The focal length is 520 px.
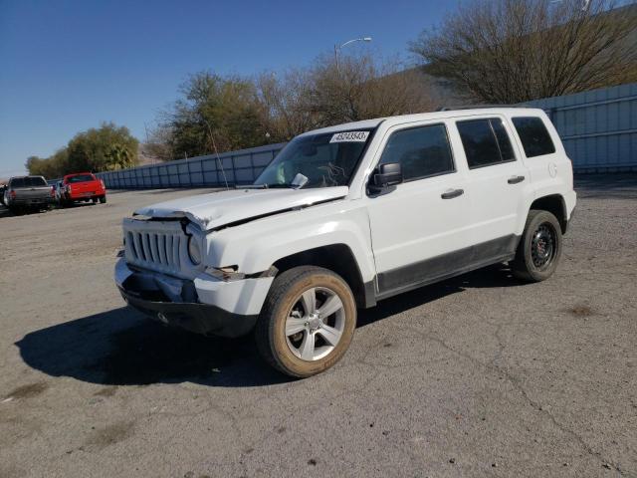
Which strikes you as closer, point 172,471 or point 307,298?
point 172,471

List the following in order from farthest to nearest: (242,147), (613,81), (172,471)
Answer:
(242,147), (613,81), (172,471)

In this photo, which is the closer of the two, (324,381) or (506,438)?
(506,438)

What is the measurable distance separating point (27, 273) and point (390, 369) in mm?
7875

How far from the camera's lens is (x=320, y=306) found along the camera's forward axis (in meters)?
3.86

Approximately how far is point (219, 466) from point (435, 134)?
321 cm

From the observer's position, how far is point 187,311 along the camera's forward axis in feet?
11.5

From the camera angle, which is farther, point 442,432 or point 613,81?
point 613,81

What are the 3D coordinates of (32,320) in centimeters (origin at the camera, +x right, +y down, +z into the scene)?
(-334, 95, 605)

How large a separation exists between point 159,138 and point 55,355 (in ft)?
196

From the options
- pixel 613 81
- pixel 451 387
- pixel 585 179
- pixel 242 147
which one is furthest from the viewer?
pixel 242 147

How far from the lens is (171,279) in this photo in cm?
386

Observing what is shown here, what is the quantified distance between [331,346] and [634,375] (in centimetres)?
202

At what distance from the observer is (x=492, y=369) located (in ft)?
12.0

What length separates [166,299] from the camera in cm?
382

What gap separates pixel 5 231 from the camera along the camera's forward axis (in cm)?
1778

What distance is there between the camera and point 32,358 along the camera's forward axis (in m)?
4.77

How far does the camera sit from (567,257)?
6523mm

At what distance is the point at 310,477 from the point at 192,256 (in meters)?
1.70

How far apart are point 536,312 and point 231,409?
2869 mm

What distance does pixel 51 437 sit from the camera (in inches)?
131

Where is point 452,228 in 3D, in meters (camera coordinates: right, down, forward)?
(1.18, -0.09, 4.56)

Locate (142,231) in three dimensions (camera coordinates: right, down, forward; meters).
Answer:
(-1.43, -0.06, 4.23)
